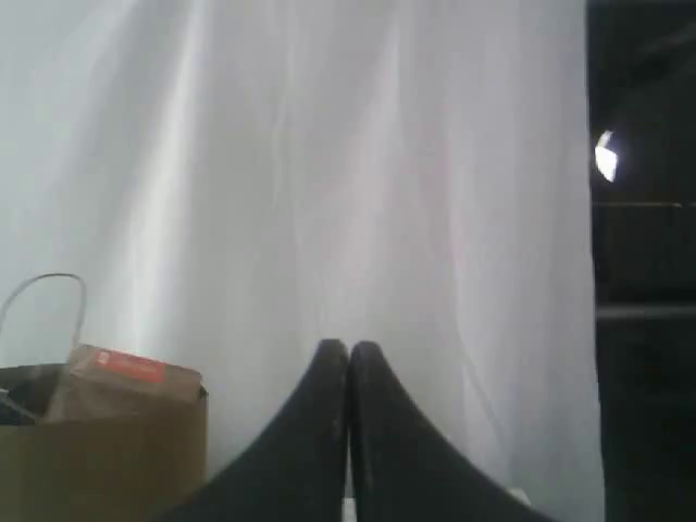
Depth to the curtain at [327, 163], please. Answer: 30.5 inches or so.
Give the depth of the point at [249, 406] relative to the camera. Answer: That's 31.3 inches.
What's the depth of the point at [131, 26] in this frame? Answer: 31.4 inches.
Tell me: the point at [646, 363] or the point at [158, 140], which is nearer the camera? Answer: The point at [158, 140] is the nearer one.
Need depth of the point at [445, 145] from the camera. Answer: Depth: 30.3 inches.
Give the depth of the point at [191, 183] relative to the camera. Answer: The point at [191, 183] sits about 30.7 inches away.
